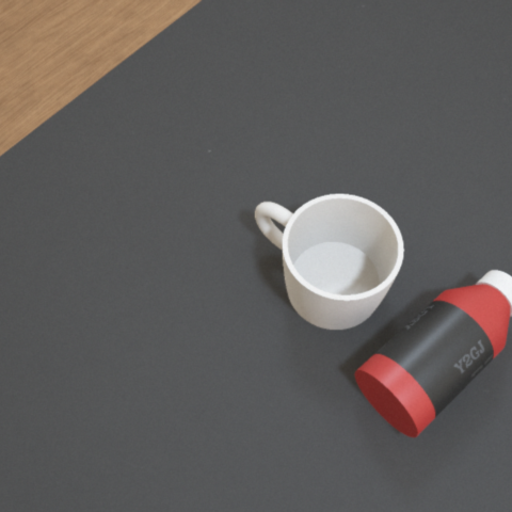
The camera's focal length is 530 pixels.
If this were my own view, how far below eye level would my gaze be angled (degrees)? 62
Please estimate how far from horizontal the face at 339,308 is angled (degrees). 88
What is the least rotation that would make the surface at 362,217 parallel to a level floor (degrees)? 88
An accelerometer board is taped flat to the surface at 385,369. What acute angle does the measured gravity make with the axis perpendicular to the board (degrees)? 30
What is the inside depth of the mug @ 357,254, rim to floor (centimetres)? 5.3
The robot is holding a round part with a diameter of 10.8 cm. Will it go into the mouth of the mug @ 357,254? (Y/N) N
